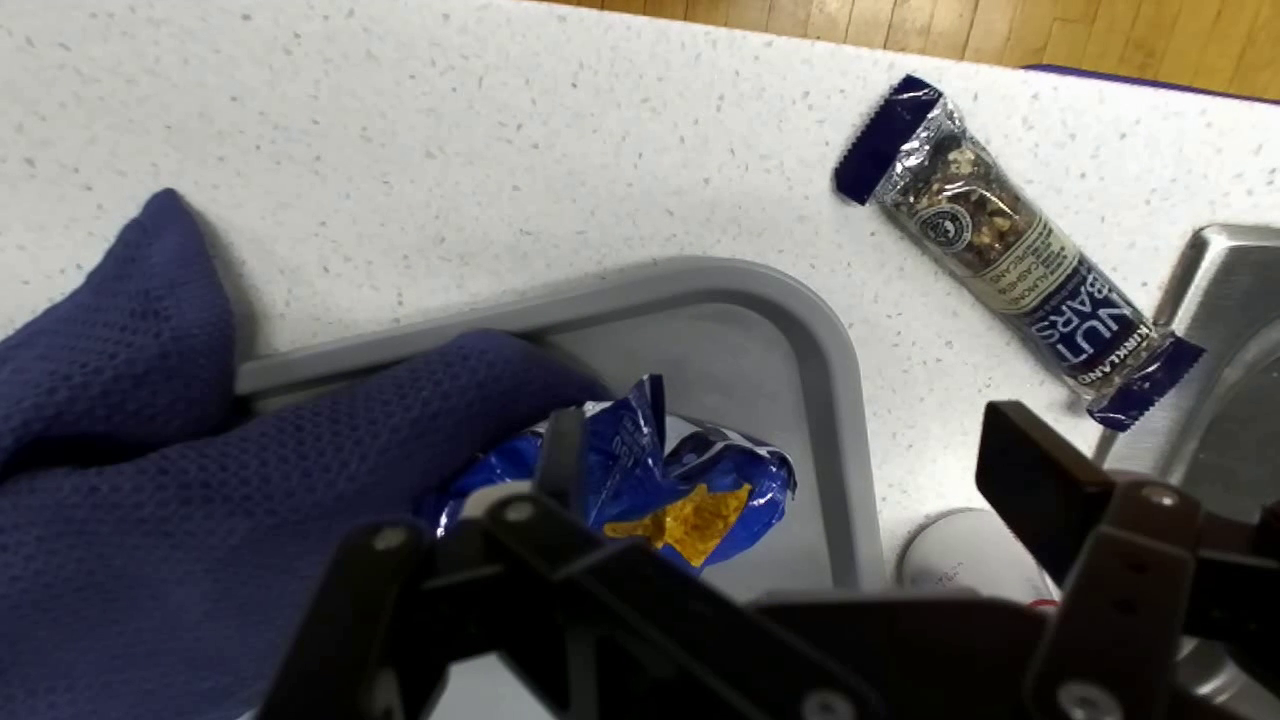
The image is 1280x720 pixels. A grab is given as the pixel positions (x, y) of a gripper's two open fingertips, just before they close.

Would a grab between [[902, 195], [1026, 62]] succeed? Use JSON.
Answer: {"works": false, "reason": "finger_hits_object"}

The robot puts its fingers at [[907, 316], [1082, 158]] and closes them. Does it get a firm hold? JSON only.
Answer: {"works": true}

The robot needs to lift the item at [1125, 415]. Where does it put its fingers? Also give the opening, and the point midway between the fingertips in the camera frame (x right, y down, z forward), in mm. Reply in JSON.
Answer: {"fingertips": [[955, 320], [1073, 202]], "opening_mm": 58, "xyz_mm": [138, -33, 276]}

